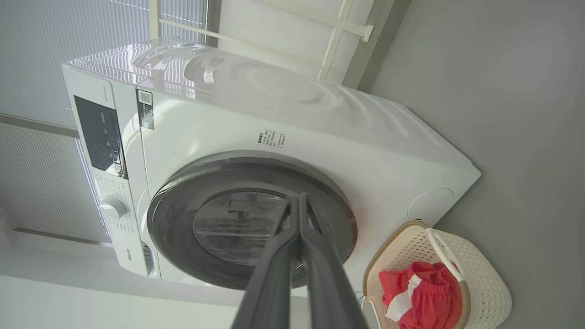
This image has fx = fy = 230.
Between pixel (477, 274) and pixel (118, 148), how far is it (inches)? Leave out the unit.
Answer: 25.9
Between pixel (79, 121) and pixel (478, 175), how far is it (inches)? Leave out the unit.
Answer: 30.6
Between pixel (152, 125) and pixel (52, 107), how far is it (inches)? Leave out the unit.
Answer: 54.8
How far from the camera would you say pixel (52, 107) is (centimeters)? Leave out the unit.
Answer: 119.9
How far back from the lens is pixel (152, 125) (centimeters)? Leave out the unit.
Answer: 37.7
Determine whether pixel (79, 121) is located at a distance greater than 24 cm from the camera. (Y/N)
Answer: Y.
